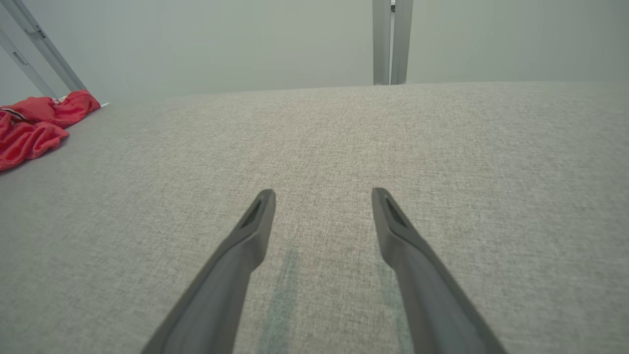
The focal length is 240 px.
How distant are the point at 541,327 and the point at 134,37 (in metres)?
0.912

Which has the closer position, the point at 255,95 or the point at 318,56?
the point at 255,95

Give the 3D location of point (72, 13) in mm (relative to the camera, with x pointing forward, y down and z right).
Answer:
(626, -451, -674)

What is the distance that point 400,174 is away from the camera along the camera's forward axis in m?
0.160

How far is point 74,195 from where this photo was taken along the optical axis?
0.206 metres

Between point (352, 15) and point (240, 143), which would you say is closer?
point (240, 143)

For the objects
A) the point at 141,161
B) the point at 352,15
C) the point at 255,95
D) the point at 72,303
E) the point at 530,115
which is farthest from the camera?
the point at 352,15

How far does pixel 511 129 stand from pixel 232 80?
65.2cm

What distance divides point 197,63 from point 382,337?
29.67 inches

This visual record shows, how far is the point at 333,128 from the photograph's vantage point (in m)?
0.216

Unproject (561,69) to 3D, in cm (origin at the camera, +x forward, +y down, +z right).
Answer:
(45.8, -21.2, 49.5)

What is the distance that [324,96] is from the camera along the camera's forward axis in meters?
0.278

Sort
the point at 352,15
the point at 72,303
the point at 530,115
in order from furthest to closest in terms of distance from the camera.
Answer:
the point at 352,15 → the point at 530,115 → the point at 72,303

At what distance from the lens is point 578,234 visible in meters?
0.114

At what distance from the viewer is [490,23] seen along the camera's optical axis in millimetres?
444

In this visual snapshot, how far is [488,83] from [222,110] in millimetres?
298

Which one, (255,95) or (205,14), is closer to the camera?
(255,95)

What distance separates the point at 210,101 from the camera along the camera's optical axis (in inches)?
12.87

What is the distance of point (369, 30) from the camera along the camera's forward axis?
19.88 inches

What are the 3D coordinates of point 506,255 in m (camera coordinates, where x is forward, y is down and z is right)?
(0.112, 0.038, 0.091)

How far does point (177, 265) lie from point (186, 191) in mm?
63

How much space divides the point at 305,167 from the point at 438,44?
1.596 feet

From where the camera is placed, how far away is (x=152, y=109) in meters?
0.339
